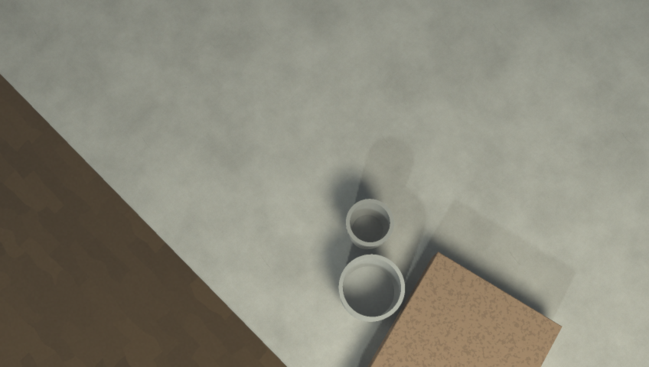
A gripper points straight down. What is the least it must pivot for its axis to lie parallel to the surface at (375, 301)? approximately 90 degrees
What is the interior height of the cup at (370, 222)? approximately 47 millimeters
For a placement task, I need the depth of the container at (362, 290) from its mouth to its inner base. approximately 53 millimeters
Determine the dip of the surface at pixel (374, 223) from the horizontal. approximately 1 degree
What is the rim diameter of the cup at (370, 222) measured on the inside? approximately 41 millimeters
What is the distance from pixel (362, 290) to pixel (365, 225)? approximately 70 millimeters
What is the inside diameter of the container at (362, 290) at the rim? approximately 58 millimeters
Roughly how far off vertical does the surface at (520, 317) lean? approximately 90 degrees
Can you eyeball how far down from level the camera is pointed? approximately 76 degrees
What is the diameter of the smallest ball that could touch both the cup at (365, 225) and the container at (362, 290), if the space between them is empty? approximately 9 millimeters
